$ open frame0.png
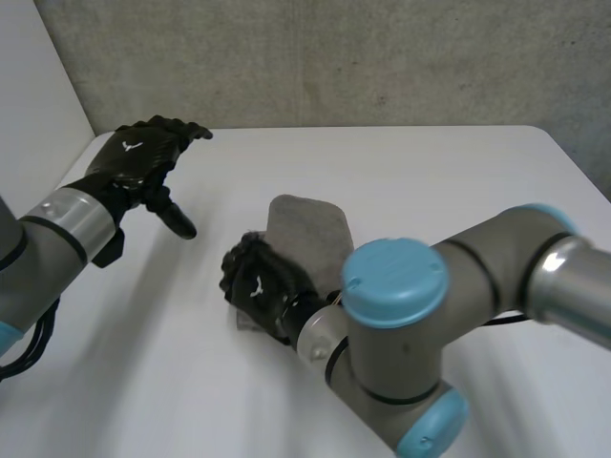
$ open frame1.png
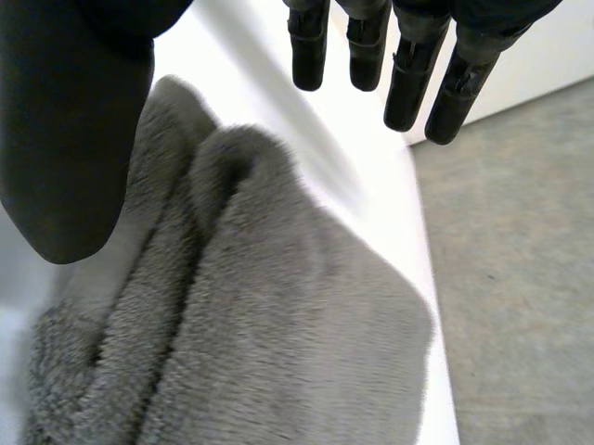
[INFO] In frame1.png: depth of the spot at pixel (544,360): 55cm
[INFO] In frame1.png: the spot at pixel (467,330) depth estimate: 63cm
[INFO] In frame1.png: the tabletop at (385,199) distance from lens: 58cm
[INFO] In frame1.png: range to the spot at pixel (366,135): 58cm
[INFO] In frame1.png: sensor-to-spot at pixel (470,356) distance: 61cm
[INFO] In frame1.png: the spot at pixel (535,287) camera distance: 60cm
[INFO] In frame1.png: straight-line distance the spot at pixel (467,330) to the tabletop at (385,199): 28cm
